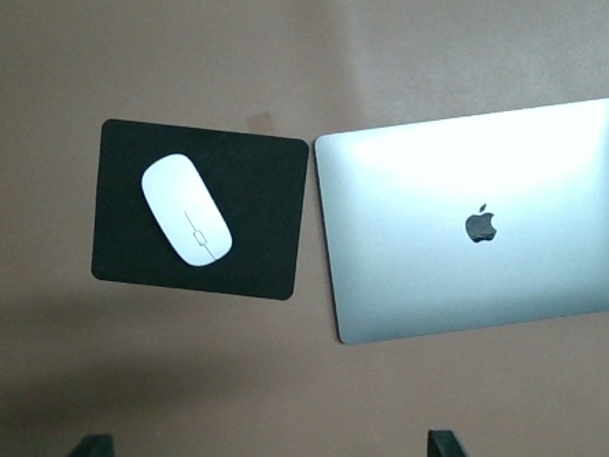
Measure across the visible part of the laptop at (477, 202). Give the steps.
Physical size ~ 20.8 cm
Edge pixels: (466, 117), (493, 324)
Size in the image = sqrt((493 - 466)**2 + (324 - 117)**2) = 209 px
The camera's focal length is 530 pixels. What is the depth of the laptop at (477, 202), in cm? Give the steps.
Depth = focal length * physical size / size in the image = 530 * 20.8 / 209 = 52.7 cm
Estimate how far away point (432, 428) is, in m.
0.552
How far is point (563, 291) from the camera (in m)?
0.532
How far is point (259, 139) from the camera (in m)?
0.522
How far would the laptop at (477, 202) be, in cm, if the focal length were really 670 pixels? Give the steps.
Depth = focal length * physical size / size in the image = 670 * 20.8 / 209 = 66.7 cm
